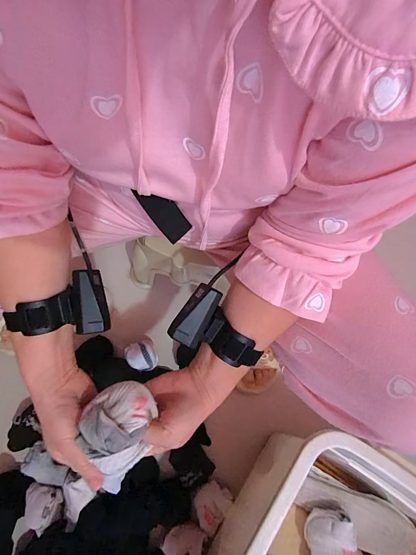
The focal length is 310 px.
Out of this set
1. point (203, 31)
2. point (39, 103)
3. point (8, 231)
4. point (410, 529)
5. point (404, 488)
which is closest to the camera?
point (203, 31)

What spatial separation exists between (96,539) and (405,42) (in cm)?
70.3

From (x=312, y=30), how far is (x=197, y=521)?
2.326 feet

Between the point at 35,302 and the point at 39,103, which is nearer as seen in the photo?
the point at 39,103

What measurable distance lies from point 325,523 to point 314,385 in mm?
323

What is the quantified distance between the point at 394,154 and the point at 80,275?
0.292 m

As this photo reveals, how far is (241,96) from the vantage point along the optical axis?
19.0 cm

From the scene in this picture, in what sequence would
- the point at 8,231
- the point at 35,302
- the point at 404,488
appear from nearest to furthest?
the point at 8,231, the point at 35,302, the point at 404,488

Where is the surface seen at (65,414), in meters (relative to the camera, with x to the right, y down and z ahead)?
(-0.151, 0.145, 0.318)

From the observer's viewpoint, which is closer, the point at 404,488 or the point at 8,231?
the point at 8,231

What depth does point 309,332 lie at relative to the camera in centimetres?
32.8

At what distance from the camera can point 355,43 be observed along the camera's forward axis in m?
0.127

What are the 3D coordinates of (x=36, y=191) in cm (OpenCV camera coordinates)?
(-15.6, -7.8, 27.0)

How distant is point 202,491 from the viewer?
588 mm

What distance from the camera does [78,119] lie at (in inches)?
8.31

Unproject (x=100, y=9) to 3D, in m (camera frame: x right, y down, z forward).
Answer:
(-0.055, -0.136, 0.151)

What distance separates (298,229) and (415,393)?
16.5cm

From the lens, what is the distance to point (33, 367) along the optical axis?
0.314 metres

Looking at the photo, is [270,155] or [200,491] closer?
[270,155]

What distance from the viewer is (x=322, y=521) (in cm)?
48.9

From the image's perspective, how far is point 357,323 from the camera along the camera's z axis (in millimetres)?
300

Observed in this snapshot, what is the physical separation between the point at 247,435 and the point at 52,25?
0.685 metres

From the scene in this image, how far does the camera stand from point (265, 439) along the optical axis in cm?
63.0
